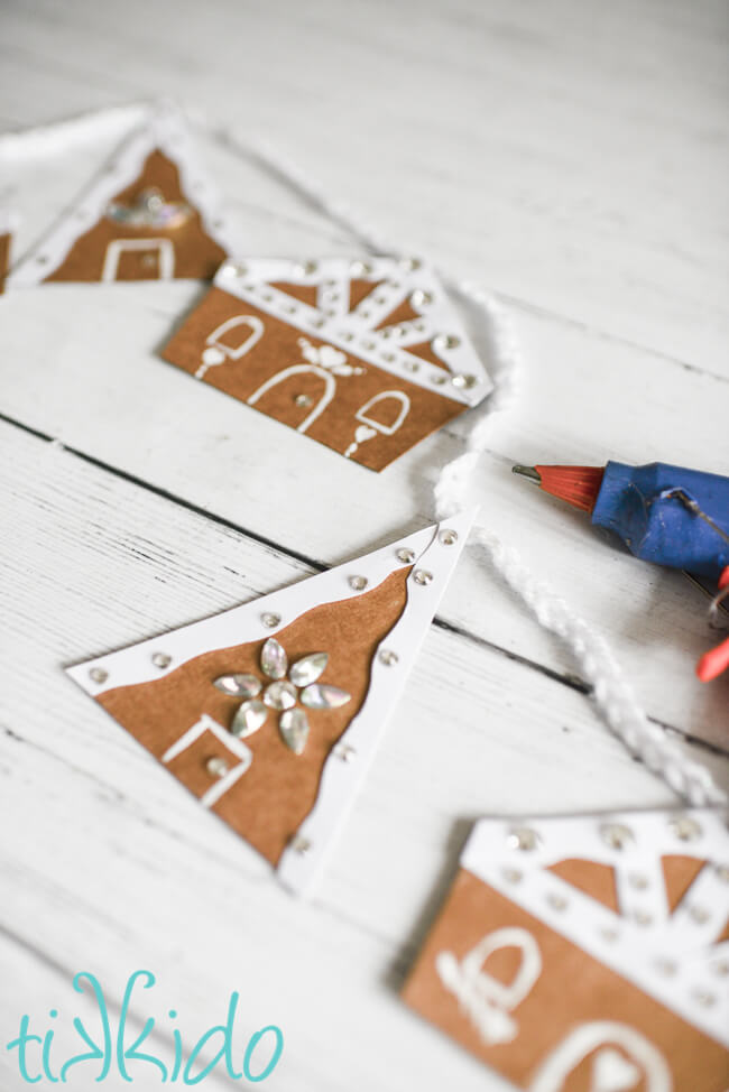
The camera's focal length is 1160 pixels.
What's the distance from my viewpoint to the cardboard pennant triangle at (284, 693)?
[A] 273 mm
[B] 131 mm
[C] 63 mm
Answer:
[A] 273 mm
